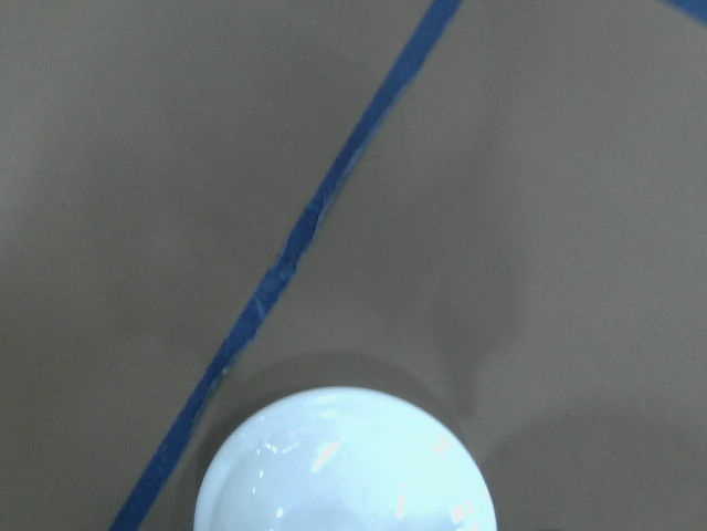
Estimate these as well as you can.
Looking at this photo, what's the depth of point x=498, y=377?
195 mm

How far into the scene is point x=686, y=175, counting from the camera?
187 mm

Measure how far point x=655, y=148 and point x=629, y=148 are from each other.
10 mm

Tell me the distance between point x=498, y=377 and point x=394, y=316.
46 mm

